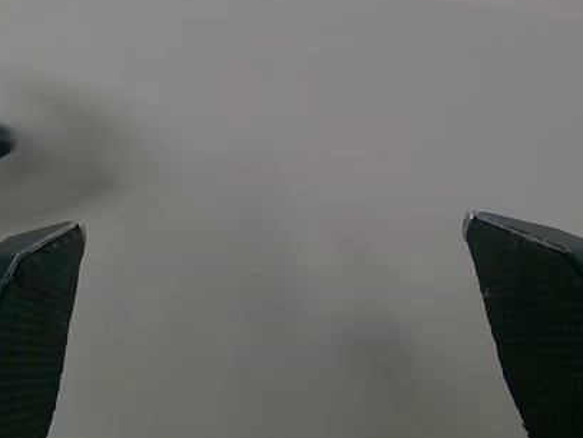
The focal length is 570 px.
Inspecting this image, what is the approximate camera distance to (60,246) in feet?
0.288

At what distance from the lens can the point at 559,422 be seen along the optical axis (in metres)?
0.079

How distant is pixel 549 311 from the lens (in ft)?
0.268

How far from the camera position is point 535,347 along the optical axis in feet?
0.277

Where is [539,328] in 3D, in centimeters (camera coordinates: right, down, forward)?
(3.4, 1.5, 8.4)

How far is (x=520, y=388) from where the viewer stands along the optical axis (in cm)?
8.8

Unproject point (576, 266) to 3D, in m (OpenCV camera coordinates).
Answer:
(0.036, 0.006, 0.077)

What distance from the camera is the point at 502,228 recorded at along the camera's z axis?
0.094 meters

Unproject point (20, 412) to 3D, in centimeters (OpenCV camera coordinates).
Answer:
(-3.5, 2.5, 6.9)

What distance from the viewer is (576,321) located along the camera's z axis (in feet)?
0.249

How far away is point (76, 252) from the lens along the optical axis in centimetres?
9.7

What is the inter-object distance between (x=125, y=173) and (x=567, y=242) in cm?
18.6

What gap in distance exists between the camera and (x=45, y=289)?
0.260 ft
